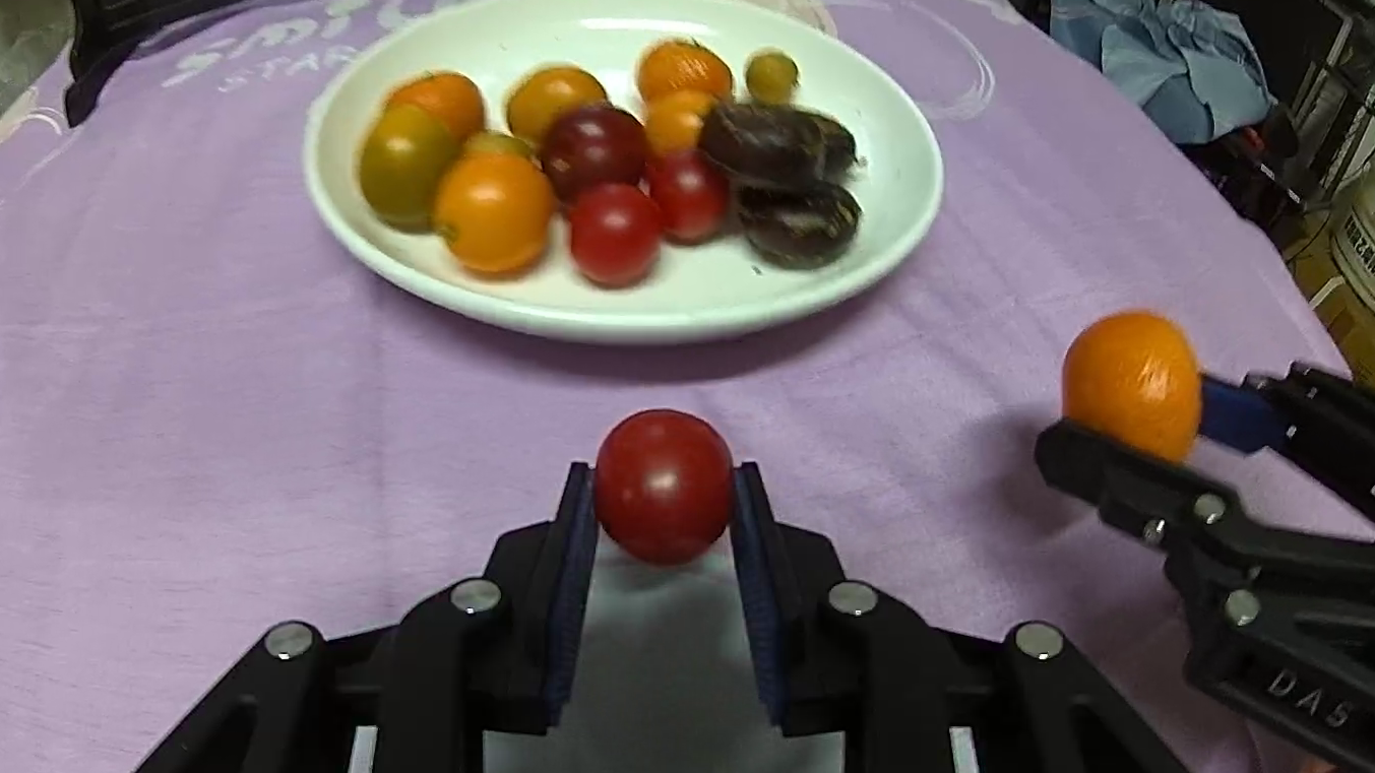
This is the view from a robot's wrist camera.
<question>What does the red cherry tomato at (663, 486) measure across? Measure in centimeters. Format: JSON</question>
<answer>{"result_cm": 2.6}</answer>
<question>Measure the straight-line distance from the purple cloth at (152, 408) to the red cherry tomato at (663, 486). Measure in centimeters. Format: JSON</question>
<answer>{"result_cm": 17.5}</answer>
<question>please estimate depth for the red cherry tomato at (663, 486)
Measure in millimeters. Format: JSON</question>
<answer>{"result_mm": 110}</answer>
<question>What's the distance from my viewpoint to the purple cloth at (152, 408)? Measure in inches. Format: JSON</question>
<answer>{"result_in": 6.1}</answer>
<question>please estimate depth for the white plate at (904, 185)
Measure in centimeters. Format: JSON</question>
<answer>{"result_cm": 23.0}</answer>
